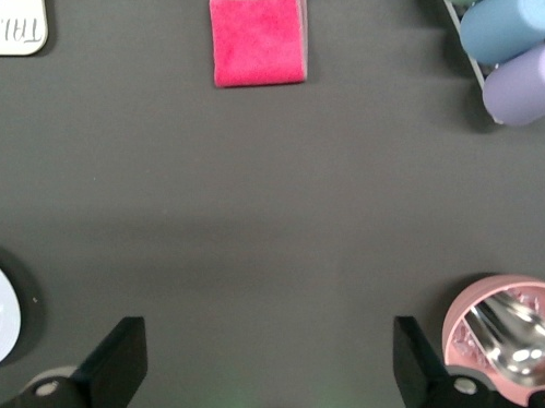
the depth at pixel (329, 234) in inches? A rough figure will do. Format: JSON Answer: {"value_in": 24}
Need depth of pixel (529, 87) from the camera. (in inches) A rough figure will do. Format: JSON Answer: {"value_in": 16}
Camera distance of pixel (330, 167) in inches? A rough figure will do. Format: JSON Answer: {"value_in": 23}
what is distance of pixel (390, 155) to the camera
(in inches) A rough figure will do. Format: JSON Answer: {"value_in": 23}
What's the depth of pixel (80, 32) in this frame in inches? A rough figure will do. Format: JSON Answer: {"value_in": 22}
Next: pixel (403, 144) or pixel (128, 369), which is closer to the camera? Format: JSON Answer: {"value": "pixel (128, 369)"}
